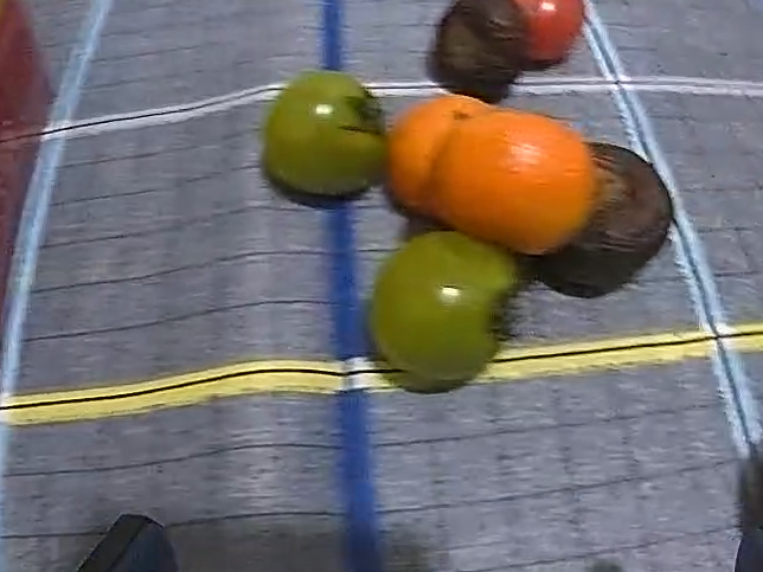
Input: Which way does the red tomato at (551, 0) slide in the picture if it's pulled away from the green tomato at (320, 123), right or left?
Output: right
Input: In the camera image, which one lacks the other on its left side: the red tomato at (551, 0) or the green tomato at (320, 123)?
Output: the green tomato
